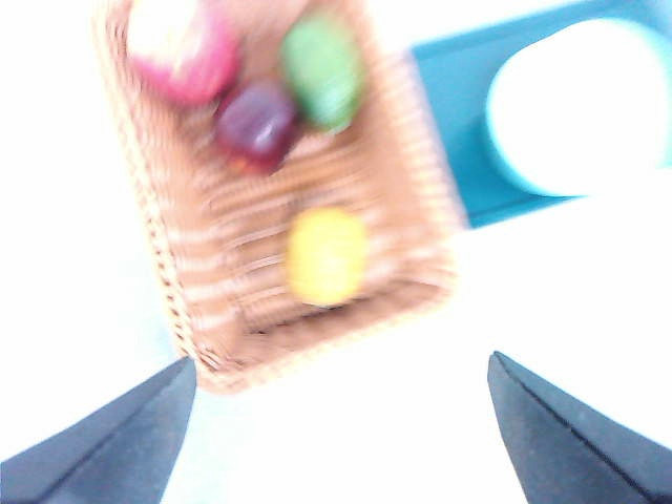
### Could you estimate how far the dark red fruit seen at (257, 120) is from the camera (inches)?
Estimated at 13.1 inches.

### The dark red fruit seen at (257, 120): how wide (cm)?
Something like 5.9 centimetres.

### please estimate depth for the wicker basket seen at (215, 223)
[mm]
Estimated at 377 millimetres.

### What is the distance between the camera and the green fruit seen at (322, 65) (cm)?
Around 34.8 centimetres.

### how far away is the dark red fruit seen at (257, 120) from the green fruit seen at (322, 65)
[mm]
Estimated: 65 millimetres.

